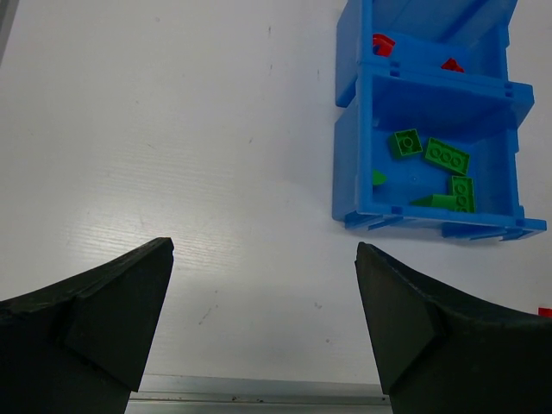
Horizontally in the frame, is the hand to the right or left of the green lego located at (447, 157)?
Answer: Left.
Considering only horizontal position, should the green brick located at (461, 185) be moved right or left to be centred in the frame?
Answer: Left.
